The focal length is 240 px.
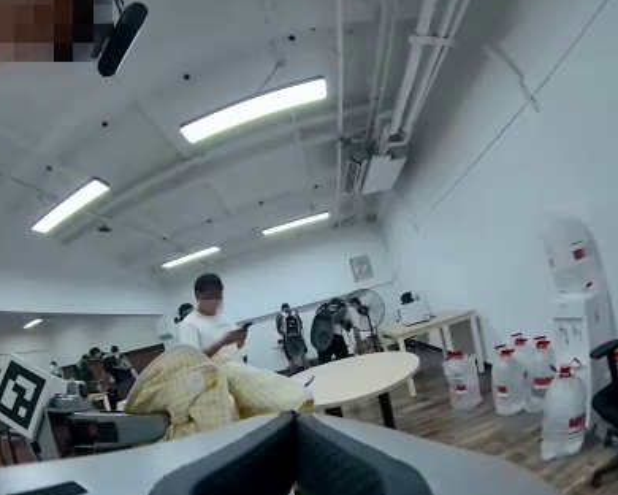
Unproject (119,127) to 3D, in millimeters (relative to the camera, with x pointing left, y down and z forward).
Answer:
(2411, -1699, 2530)

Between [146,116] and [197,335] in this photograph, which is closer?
[197,335]

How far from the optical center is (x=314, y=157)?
4.318m

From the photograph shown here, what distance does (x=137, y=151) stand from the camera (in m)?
2.970

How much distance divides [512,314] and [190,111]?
4.549 m

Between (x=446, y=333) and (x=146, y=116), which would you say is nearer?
(x=146, y=116)

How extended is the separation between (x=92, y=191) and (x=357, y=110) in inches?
139.61

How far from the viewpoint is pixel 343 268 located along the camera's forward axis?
21.172 ft

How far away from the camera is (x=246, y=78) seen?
2.690 meters

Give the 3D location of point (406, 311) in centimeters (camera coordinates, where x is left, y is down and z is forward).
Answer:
(-138.6, 86.3, 314.8)

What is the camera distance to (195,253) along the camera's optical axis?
4968 mm

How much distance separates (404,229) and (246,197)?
11.057 ft

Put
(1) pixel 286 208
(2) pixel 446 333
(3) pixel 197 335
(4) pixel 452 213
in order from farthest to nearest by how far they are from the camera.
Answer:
(1) pixel 286 208
(2) pixel 446 333
(4) pixel 452 213
(3) pixel 197 335

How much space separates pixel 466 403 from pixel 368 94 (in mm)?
4060

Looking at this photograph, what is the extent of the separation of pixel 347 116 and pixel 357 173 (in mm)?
898

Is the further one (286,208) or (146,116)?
(286,208)

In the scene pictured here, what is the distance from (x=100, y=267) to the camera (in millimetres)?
4333

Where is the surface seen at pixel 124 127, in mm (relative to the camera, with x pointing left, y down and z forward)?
(2357, -1698, 2563)

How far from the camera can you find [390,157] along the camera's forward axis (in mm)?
3607

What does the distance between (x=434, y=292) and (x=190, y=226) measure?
5.264 meters

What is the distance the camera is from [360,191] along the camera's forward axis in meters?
4.594

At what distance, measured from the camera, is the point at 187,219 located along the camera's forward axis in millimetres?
4830

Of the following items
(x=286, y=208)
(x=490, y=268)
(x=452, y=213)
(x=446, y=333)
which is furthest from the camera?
(x=286, y=208)
